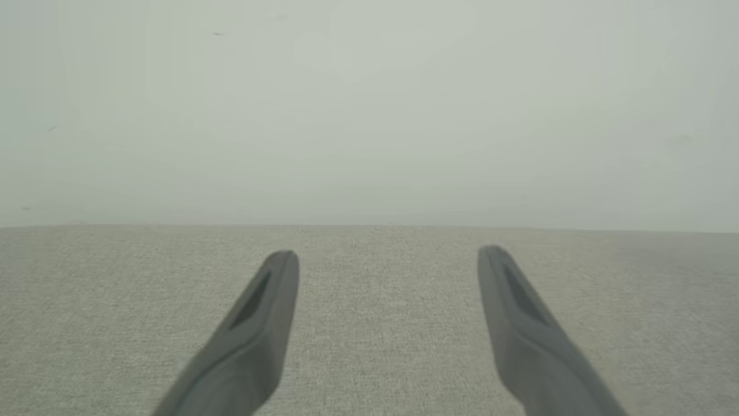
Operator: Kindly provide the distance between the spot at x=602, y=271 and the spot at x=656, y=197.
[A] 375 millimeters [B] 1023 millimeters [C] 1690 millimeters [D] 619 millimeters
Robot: [A]
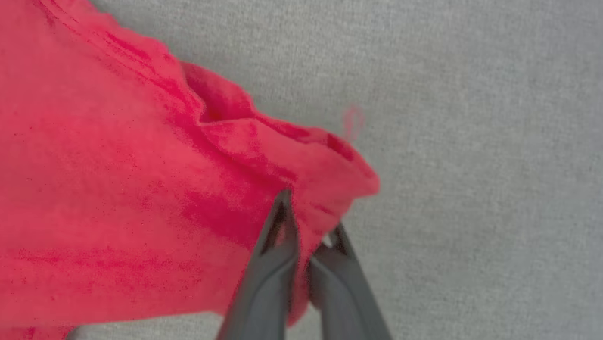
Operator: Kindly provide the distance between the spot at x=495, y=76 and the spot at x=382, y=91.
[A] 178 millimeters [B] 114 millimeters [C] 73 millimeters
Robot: [C]
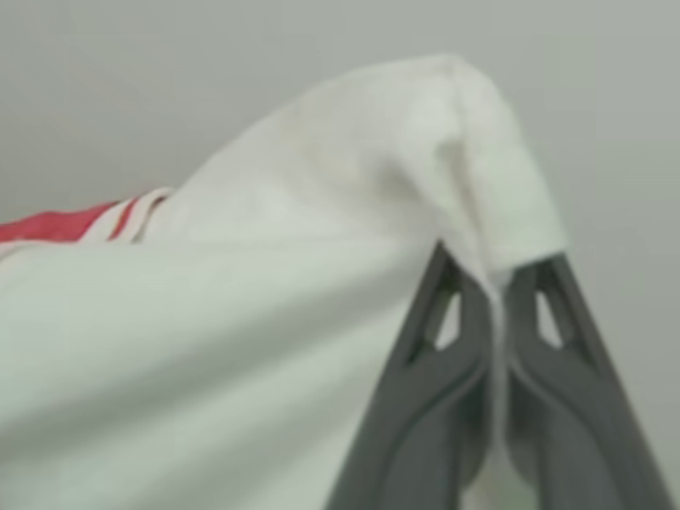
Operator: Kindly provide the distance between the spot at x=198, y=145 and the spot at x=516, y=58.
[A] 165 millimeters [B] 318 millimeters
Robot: [A]
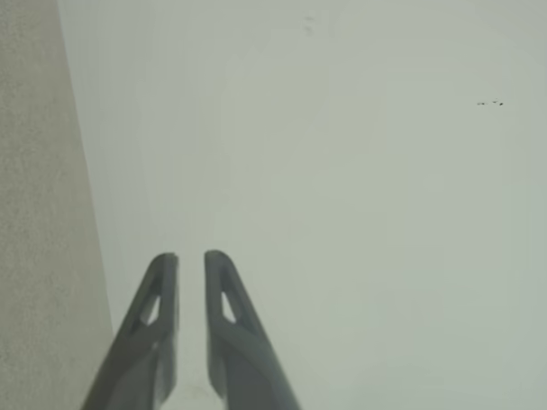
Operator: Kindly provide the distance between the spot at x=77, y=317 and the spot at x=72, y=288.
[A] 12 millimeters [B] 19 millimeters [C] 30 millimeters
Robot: [C]
